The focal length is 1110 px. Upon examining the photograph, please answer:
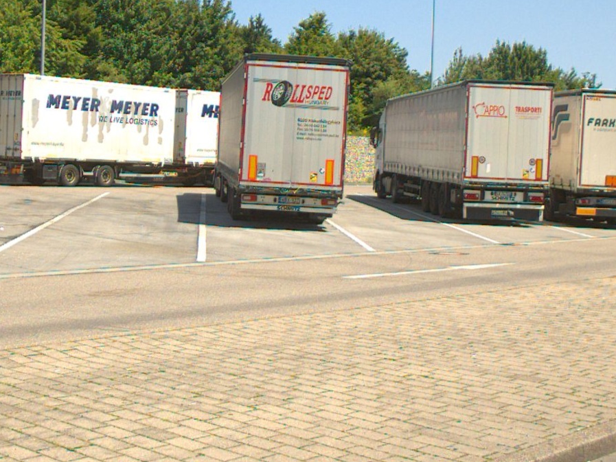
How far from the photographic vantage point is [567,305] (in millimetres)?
12243

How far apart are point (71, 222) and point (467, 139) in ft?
41.2

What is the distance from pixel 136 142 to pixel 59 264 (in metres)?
28.3

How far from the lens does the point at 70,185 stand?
42934 mm

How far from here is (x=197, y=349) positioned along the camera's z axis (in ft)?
28.1

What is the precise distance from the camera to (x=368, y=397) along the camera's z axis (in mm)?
7174

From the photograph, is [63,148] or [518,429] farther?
[63,148]

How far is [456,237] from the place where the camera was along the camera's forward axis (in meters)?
26.8

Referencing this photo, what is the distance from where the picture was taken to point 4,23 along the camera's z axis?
167 ft

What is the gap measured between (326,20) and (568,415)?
212 feet

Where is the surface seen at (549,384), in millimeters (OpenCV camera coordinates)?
(1654, 1008, 7853)

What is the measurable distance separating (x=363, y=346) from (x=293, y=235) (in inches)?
624

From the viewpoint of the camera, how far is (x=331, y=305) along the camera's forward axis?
12.5 m

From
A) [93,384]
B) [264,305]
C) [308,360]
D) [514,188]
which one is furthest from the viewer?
[514,188]

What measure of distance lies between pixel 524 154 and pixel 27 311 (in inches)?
916

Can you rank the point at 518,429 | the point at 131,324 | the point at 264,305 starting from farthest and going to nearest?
the point at 264,305
the point at 131,324
the point at 518,429

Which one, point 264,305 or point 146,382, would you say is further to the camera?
point 264,305

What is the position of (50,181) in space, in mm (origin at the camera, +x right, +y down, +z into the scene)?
(-9993, -1824, 42449)

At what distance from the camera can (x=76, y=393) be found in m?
6.97

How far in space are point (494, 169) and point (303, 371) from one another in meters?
25.4

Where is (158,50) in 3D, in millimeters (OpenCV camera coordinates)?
(-7792, -8964, 57177)

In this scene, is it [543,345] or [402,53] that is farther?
[402,53]

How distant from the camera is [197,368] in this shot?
777 centimetres
